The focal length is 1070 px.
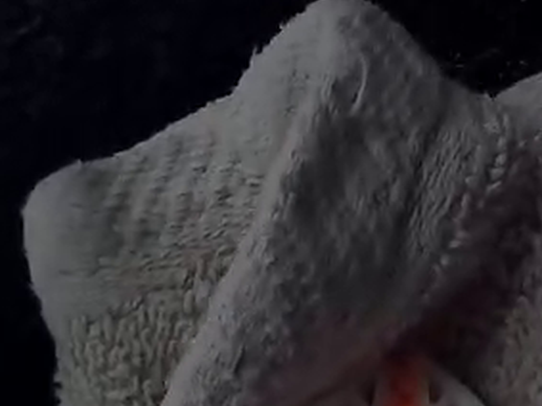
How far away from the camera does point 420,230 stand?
0.110 m

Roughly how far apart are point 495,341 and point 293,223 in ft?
0.089

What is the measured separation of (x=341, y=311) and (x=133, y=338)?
28mm

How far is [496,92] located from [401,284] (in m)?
0.038

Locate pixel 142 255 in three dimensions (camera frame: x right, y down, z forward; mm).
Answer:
(-15, 6, 124)

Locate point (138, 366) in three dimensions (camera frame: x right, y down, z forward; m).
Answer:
(-0.016, 0.019, 0.124)

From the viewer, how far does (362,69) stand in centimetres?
10.7

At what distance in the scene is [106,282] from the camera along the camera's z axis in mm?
124

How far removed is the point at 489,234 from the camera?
0.111 meters

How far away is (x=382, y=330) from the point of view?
0.114 meters

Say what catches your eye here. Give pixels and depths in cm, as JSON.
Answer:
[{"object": "thick ridge", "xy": [336, 154], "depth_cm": 10.7}]

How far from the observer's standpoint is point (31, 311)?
17.0cm

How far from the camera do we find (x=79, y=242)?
0.125m

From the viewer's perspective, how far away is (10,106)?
0.184 metres

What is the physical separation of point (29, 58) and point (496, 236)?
104 mm
